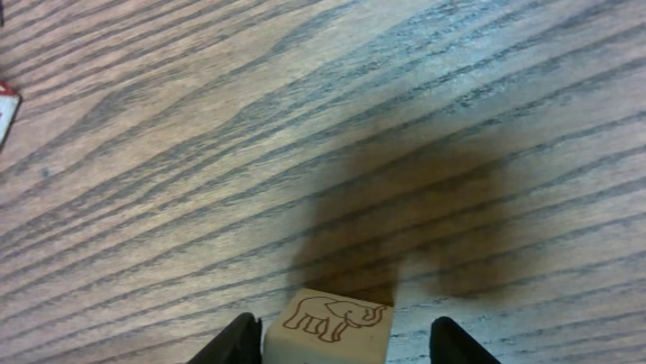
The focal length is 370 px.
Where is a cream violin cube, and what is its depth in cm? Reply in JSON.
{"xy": [328, 335], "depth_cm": 9.0}
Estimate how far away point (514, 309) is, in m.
0.107
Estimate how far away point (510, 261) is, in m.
0.105
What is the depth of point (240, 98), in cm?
11.3
